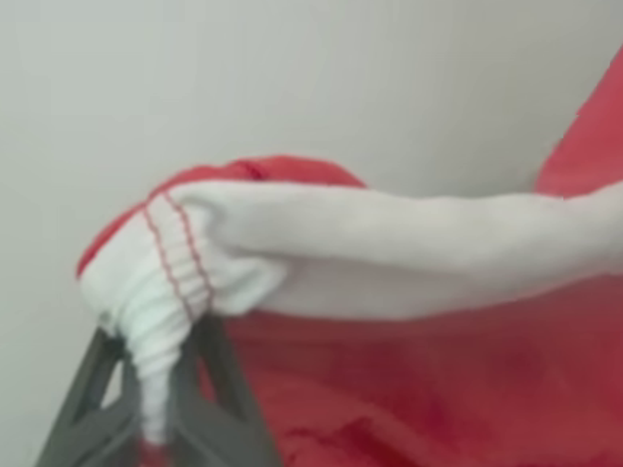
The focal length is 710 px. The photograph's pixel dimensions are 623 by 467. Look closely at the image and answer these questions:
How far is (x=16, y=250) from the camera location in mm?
462

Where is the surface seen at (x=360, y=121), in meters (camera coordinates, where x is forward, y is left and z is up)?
(0.670, -0.040, 0.100)

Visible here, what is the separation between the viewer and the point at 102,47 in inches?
18.86

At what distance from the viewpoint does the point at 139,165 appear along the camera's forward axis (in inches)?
20.40

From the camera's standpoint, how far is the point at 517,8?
2.598 ft

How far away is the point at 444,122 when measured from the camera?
754 millimetres

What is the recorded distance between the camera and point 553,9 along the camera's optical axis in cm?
83.4

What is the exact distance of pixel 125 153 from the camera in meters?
0.509

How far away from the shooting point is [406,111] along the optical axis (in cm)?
71.1

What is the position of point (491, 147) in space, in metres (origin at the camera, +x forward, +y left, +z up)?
(0.814, -0.182, 0.088)

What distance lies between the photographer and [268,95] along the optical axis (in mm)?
591
